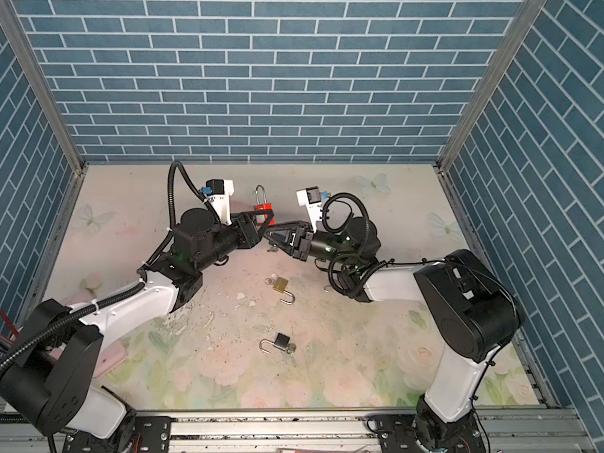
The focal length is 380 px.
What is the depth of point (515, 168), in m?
0.954
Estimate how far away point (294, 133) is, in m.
1.185
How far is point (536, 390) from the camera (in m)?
0.835
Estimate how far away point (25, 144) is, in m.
0.988
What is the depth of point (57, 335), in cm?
48.9
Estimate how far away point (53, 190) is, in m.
1.134
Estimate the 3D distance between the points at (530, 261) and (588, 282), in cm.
15.9
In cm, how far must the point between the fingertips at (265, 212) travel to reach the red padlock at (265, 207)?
2.5
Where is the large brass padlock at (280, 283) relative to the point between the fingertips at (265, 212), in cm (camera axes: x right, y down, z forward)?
4.5, 18.1, 14.5
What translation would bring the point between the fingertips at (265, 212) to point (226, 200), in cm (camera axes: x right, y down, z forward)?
-7.9, -2.6, -7.0
